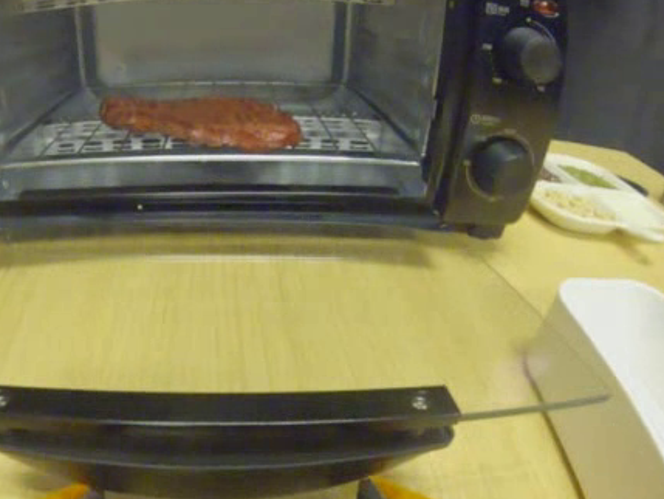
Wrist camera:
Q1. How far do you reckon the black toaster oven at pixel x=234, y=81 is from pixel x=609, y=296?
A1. 0.349 m

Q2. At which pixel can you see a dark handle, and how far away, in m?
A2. x=209, y=437, 0.105 m

